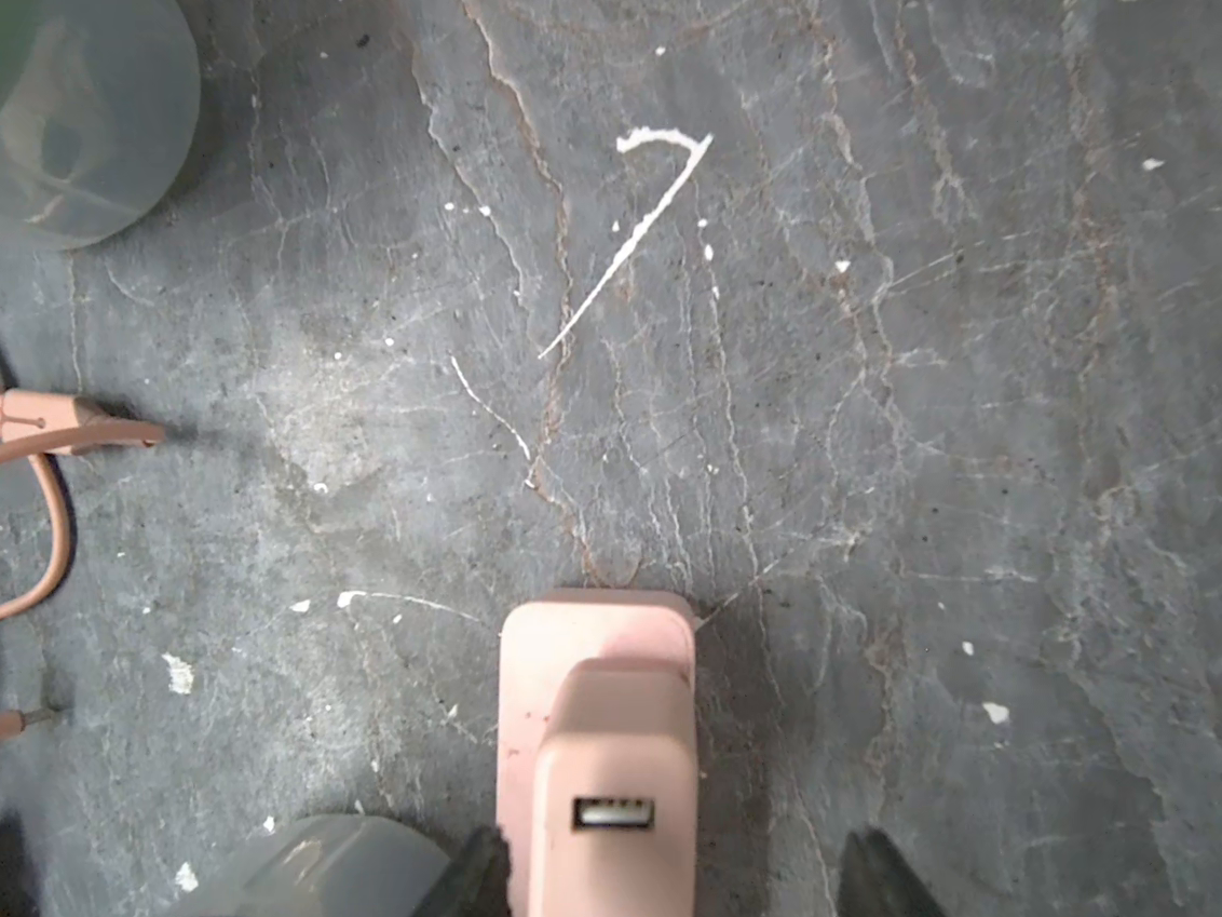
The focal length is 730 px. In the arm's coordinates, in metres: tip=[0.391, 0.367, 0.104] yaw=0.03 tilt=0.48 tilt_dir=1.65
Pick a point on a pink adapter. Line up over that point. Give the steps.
Pink adapter: at (597, 649)
Going straight down, the gripper lands at: (698, 664)
Error right in the picture ≈ -0.022 m
Error up in the picture ≈ 0.012 m
Picture right, in the arm's axes = (cos(yaw), sin(yaw)) = (cos(0.03), sin(0.03)) = (1.000, 0.030)
Picture up, in the arm's axes = (-sin(yaw), cos(yaw)) = (-0.030, 1.000)
Move = error right · picture right + error up · picture up = -0.022 · (1.000, 0.030) + 0.012 · (-0.030, 1.000) = (-0.022, 0.011) m
Target = tip + move = (0.391, 0.367) + (-0.022, 0.011) = (0.369, 0.378) m
Length of the move = √((-0.022)² + 0.011²) = 0.025 m
Lined up to begin with (within 0.02 m)? 0.025 ≥ 0.02, so no
